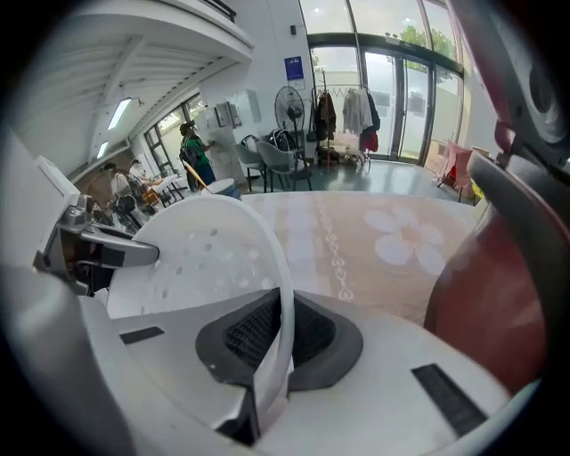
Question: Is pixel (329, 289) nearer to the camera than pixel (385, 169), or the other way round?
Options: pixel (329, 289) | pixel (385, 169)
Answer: pixel (329, 289)

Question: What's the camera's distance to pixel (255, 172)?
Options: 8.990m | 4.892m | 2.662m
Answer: 2.662m

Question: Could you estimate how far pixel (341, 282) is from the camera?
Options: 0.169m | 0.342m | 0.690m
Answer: 0.169m

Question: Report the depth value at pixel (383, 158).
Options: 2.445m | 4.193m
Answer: 2.445m

